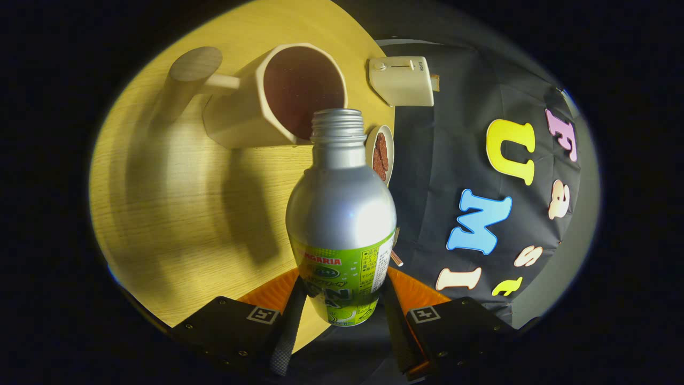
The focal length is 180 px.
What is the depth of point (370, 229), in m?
0.080
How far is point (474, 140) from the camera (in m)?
0.572
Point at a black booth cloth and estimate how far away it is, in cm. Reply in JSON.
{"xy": [449, 177], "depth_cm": 65.9}
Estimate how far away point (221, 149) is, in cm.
16.2
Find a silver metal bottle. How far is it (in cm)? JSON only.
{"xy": [341, 213], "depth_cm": 7.6}
